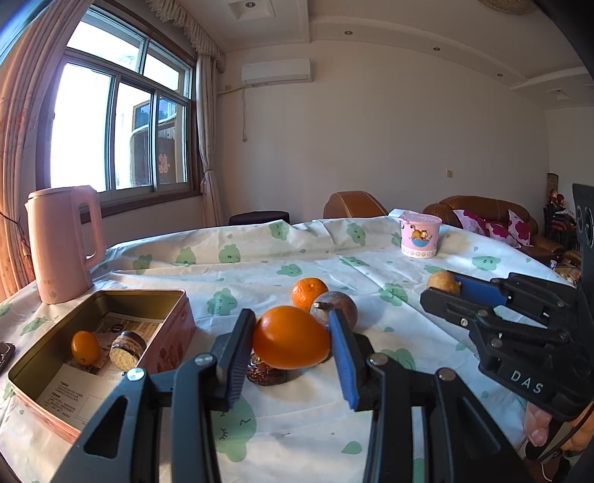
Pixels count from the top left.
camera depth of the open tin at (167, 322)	17.5 cm
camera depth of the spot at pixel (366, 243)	52.0 cm
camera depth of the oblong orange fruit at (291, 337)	9.9 cm
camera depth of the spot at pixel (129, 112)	123.9 cm
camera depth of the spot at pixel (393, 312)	26.0 cm
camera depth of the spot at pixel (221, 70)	221.5 cm
